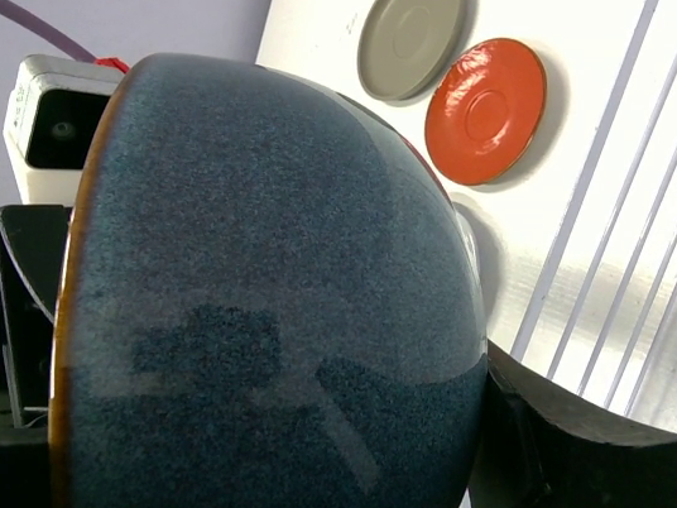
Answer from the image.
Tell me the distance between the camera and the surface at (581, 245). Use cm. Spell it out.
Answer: thirty-three centimetres
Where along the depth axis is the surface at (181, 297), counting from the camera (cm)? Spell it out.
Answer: seven centimetres
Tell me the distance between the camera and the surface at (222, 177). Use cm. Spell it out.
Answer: seven centimetres
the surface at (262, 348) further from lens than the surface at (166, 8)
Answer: no
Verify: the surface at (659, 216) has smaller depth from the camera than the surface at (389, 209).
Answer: no
